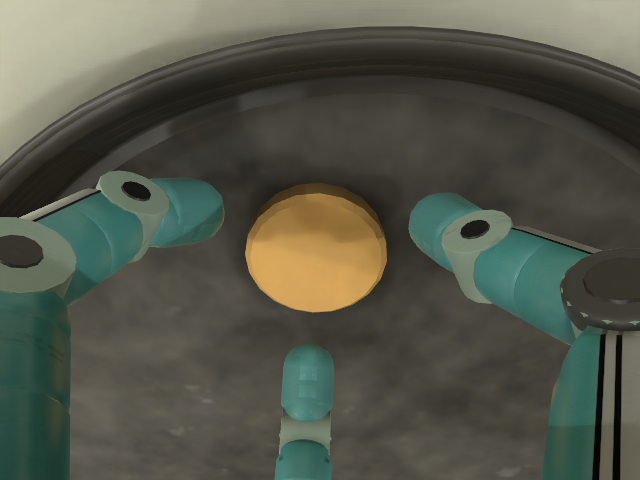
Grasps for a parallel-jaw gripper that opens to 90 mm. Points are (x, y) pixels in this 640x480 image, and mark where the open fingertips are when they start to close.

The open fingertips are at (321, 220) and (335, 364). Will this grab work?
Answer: No

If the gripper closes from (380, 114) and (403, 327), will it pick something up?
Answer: No

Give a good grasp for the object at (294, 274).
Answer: [[217, 240], [415, 248]]

